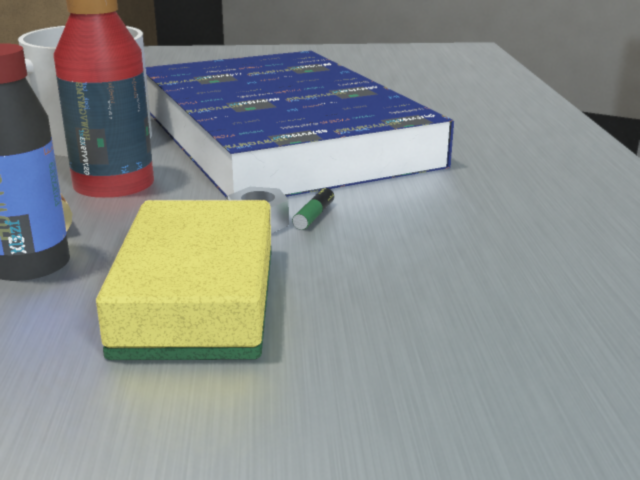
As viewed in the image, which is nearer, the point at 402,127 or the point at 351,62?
the point at 402,127

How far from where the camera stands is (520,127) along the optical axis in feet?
2.106

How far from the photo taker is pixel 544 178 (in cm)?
54.0

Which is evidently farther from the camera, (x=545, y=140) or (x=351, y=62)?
(x=351, y=62)

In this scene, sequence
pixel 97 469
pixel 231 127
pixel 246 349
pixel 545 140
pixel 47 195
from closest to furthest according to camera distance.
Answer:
1. pixel 97 469
2. pixel 246 349
3. pixel 47 195
4. pixel 231 127
5. pixel 545 140

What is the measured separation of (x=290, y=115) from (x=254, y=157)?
72 mm

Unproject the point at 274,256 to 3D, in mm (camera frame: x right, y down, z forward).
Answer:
(-25, 9, 433)

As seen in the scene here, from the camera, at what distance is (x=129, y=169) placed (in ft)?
1.656

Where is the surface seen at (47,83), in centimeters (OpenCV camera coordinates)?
(-19.3, -11.1, 55.5)

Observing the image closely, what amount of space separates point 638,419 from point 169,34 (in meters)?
4.147

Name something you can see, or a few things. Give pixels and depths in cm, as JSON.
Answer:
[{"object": "bottle", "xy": [103, 102], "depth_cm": 48.0}, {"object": "battery", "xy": [313, 208], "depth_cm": 46.9}]

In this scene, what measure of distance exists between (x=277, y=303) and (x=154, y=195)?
16.3 cm

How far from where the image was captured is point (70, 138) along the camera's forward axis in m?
0.497

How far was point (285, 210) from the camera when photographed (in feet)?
1.516

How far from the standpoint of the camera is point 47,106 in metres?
0.564

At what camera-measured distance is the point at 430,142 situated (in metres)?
0.543

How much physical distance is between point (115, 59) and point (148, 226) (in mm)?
135

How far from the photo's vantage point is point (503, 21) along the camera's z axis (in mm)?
3822
